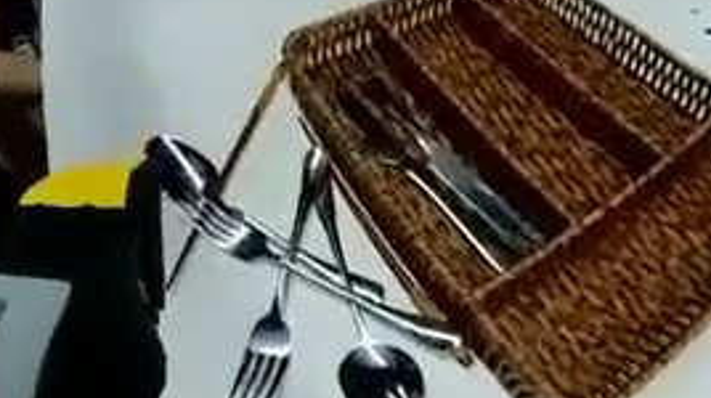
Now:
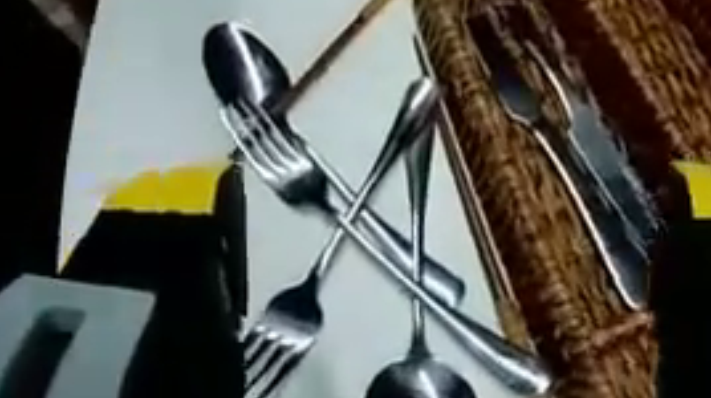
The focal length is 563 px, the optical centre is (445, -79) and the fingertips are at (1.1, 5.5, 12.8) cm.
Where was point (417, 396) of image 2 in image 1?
[373, 369]
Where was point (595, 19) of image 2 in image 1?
[429, 79]
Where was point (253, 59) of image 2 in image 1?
[187, 160]
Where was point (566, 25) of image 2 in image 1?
[412, 85]
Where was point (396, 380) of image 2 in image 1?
[356, 362]
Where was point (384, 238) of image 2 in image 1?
[317, 267]
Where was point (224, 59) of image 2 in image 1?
[165, 165]
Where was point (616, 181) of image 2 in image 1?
[474, 192]
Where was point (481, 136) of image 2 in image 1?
[362, 179]
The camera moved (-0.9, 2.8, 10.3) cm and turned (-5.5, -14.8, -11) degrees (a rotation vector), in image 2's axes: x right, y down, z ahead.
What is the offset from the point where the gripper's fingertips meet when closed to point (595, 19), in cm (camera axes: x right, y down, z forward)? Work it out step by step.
In image 1: (429, 79)
Lens distortion: too large to triangulate
Estimated depth ~ 30.2 cm
Right of the camera ~ 8.3 cm
Down from the camera ~ 5.5 cm
From the fingertips = (right, down, depth) - fingertips = (8.3, 5.5, 30.2) - (1.1, 5.5, 12.8) = (7.2, 0.0, 17.4) cm
Between the fingers? no
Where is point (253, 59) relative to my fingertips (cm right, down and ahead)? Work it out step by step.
In image 1: (187, 160)
Lens distortion: too large to triangulate
Estimated depth ~ 29.2 cm
Right of the camera ~ -10.7 cm
Down from the camera ~ 7.7 cm
From the fingertips = (right, down, depth) - fingertips = (-10.7, 7.7, 29.2) - (1.1, 5.5, 12.8) = (-11.8, 2.2, 16.4) cm
Between the fingers? no
